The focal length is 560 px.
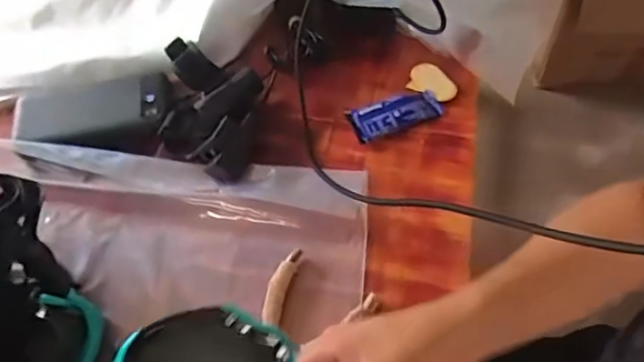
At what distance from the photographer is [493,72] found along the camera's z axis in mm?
600

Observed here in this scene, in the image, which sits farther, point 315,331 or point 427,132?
point 427,132

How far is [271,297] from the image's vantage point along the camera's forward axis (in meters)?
0.476

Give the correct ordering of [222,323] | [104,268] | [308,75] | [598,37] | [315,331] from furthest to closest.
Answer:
[598,37], [308,75], [104,268], [315,331], [222,323]

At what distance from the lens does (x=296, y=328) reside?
0.481 metres

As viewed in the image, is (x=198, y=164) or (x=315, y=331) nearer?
(x=315, y=331)

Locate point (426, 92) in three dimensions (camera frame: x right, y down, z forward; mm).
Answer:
(110, -94, 585)

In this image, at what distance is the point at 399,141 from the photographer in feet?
1.848

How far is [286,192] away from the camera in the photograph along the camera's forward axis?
0.524m

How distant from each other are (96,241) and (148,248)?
5.5 cm

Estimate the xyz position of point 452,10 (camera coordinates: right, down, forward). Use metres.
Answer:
(0.142, -0.185, 0.596)

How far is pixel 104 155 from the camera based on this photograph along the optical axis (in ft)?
1.859

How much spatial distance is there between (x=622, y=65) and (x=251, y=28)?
1.148m

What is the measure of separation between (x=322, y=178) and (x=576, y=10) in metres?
0.934

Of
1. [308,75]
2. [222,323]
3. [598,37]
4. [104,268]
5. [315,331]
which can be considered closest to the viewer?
[222,323]

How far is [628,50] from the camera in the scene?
1.349 meters

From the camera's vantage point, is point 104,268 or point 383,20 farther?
point 383,20

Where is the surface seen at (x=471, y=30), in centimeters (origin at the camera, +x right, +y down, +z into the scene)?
(16.2, -16.3, 59.4)

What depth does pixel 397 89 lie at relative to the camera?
0.602m

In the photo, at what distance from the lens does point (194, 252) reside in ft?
1.712

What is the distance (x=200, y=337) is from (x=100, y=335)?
0.240 m

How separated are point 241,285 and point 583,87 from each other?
125.7 cm

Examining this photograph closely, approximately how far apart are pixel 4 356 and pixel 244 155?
0.260 m
